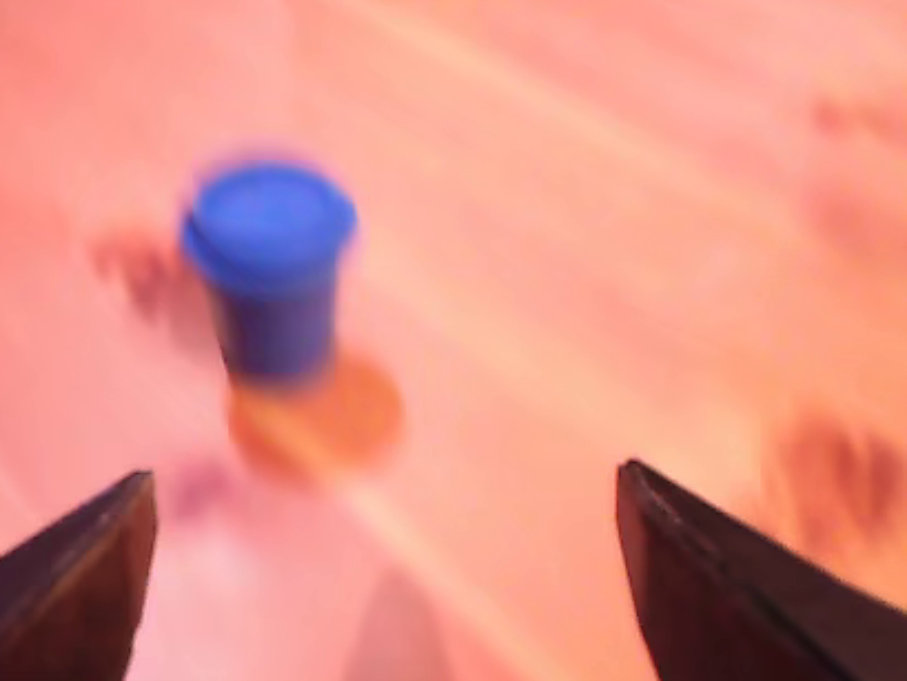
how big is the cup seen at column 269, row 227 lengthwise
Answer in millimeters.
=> 46 mm
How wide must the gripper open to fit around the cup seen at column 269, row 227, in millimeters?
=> 30 mm
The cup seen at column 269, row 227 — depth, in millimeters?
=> 193 mm
